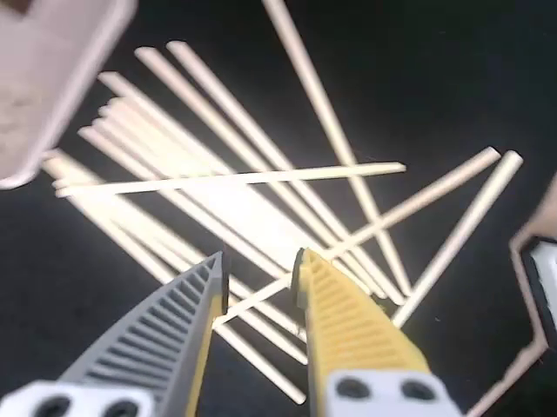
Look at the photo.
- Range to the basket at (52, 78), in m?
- It's roughly 0.245 metres from the lens.
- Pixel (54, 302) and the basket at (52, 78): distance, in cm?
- Roughly 13.9 centimetres.
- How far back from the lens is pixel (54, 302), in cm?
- 24.8 centimetres.
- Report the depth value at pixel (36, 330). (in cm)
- Around 25.0 centimetres.
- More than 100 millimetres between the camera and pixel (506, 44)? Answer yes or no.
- yes
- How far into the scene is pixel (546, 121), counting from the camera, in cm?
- Roughly 22.2 centimetres.
